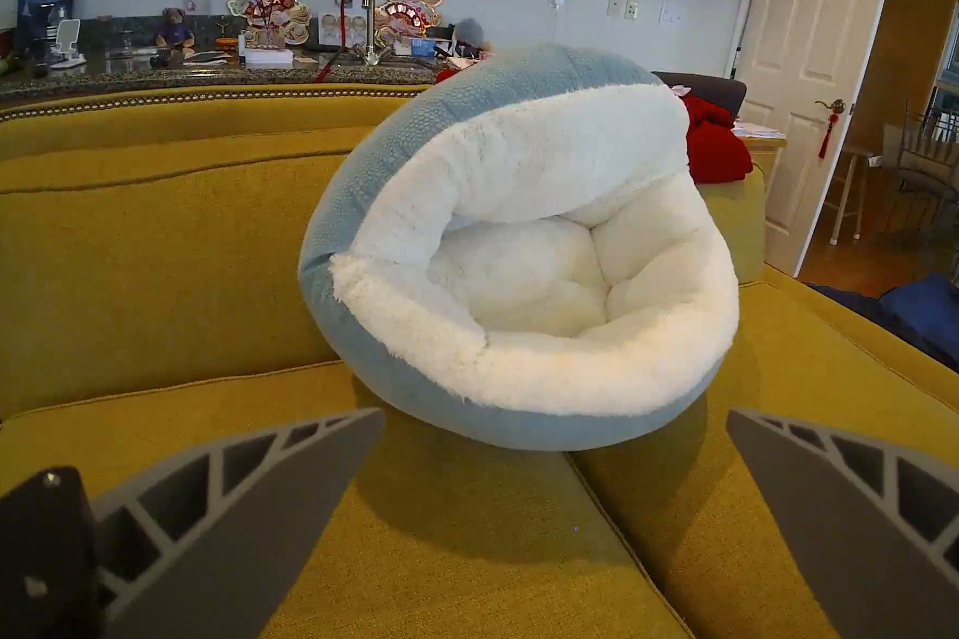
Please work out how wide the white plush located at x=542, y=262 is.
About 9.6in across.
